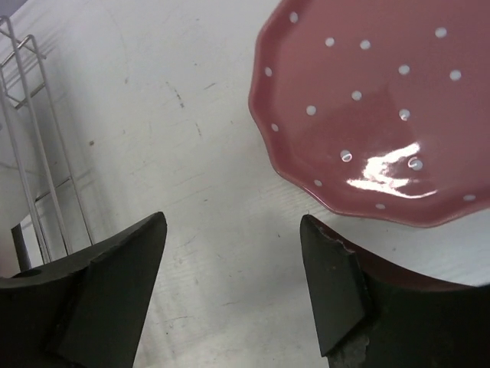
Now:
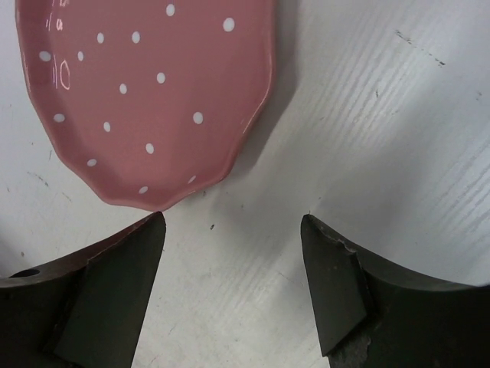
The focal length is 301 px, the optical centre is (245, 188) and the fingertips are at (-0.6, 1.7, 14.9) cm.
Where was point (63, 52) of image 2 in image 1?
[313, 27]
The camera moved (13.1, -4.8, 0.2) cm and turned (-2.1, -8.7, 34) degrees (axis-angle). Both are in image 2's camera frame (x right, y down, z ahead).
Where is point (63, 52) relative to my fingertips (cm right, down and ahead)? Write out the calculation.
In image 1: (313, 27)
Lens distortion: small
Corrected for the turn = (313, 27) rotated by (2.1, 8.7, -34) degrees = (250, -15)
Parallax in x = 250 - 63 = 187 px
Pixels from centre = 250 - 245 = 5 px
Depth = (focal length * move right - pixels from centre * move ahead) / parallax = (301 * 13.1 - 5 * 0.2) / 187 = (3943.1 - 1) / 187 = 3942.1 / 187 = 21.1 cm
Right of the camera ≈ -12.9 cm
Down from the camera ≈ -9.7 cm
From the fingertips = (right, down, depth) - fingertips = (-12.9, -9.7, 21.1) - (-0.6, 1.7, 14.9) = (-12.3, -11.4, 6.2) cm
Is that point where the fingertips would close? no
